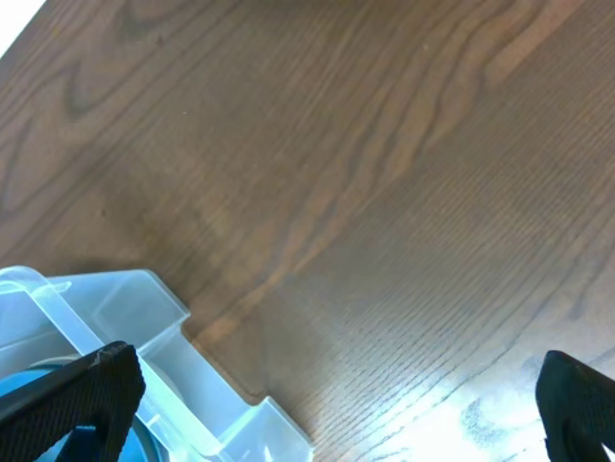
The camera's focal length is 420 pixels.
nearer to lens (point (413, 58) / point (164, 306)) = Point (413, 58)
camera range gap point (399, 232) over point (82, 329) = 74 mm
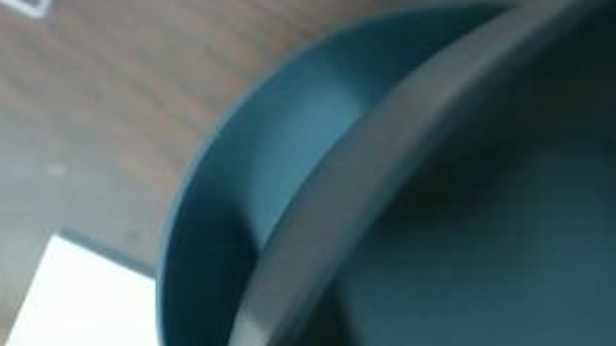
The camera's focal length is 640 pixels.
nearer to lens (point (79, 219) / point (386, 254)) = Point (386, 254)
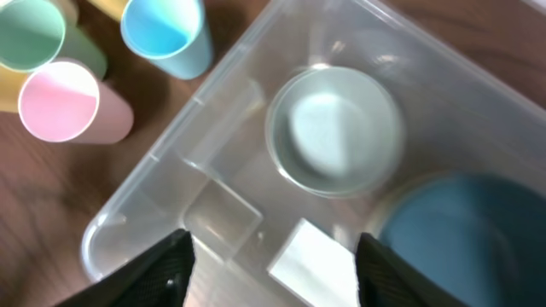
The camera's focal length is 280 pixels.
nearer to lens (point (186, 134) / point (206, 188)) = Point (186, 134)
